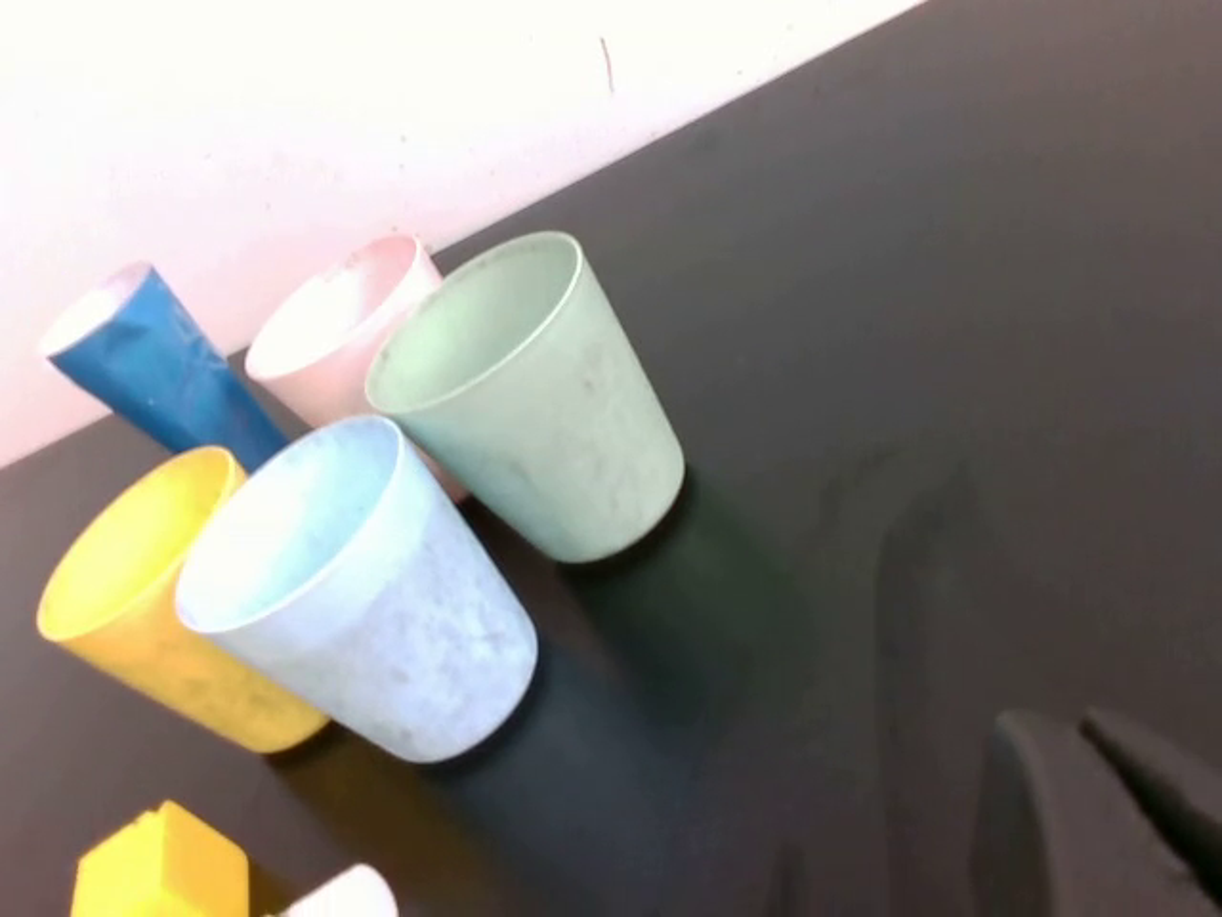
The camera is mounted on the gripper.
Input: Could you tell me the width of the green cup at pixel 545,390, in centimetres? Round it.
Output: My estimate is 6 centimetres.
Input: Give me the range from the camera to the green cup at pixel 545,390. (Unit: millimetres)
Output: The depth is 292 millimetres.
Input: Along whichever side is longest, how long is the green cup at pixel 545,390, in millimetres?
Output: Roughly 97 millimetres at its longest.
